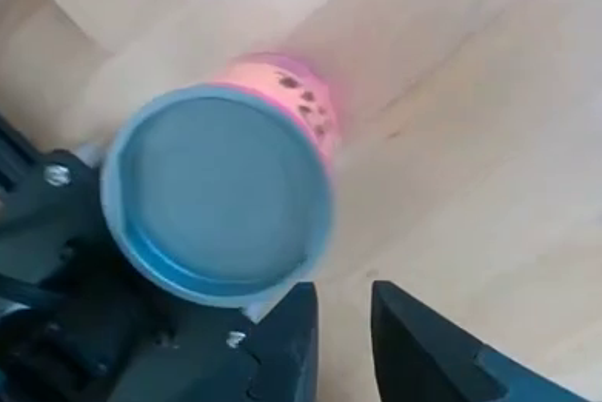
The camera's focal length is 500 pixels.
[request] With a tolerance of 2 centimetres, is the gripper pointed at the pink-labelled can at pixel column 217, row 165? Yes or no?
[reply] No
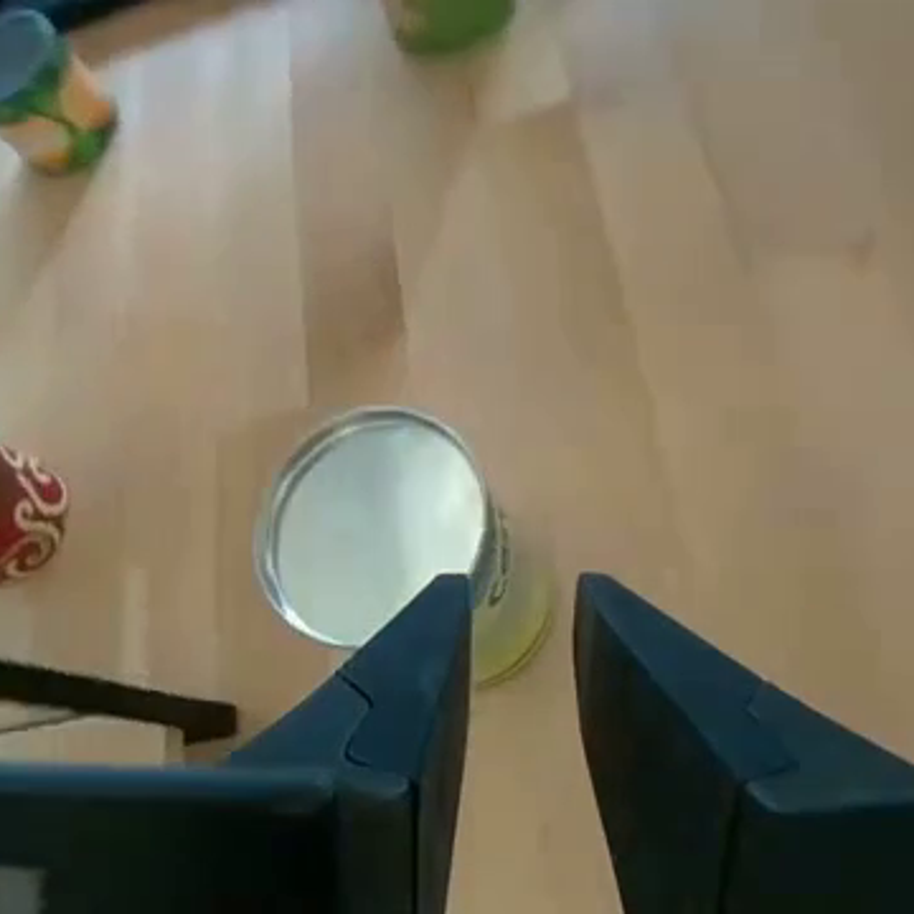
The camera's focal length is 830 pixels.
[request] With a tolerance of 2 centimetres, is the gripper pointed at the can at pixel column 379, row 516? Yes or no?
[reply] No
